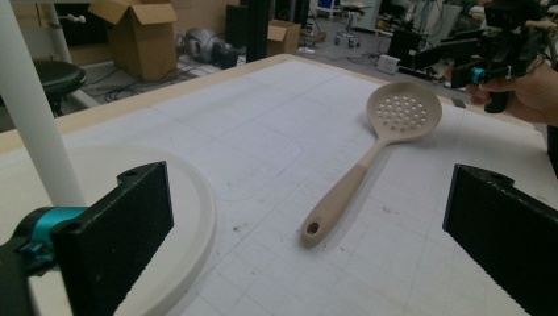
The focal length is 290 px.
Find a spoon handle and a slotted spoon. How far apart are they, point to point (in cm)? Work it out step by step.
Spoon handle: pixel (328, 211), depth ≈ 24.6 cm
Slotted spoon: pixel (403, 107), depth ≈ 42.5 cm
Offset across the image ≈ 18.7 cm
Depth offset = 42.5 - 24.6 = 17.9 cm
Total distance = sqrt(offset across the image^2 + depth offset^2) = sqrt(18.7^2 + 17.9^2) = 25.9 cm
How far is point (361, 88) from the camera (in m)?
0.570
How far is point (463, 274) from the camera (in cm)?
22.5
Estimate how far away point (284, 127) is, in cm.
39.8
